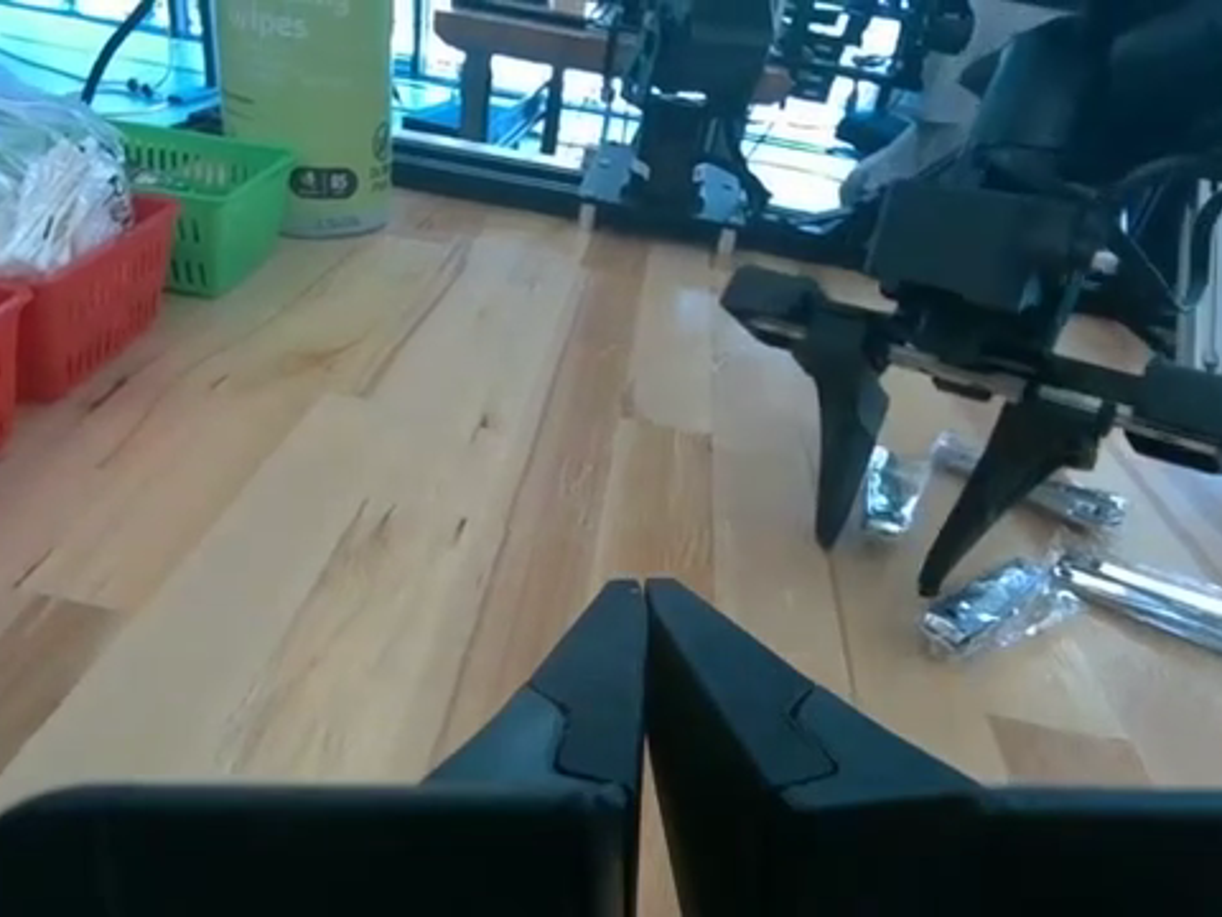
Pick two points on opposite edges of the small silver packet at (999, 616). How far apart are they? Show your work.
Physical size ≈ 2.5 cm
Edges: (980, 578), (1012, 642)
Apparent size = √((1012 − 980)² + (642 − 578)²) = 72 px
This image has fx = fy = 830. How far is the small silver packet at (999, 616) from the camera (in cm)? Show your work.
Depth = focal length × physical size / apparent size = 830 × 2.5 / 72 = 28.8 cm
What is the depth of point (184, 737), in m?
0.213
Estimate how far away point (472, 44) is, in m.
1.793
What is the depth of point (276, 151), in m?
0.480
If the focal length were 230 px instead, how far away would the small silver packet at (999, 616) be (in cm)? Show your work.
Depth = focal length × physical size / apparent size = 230 × 2.5 / 72 = 8.0 cm
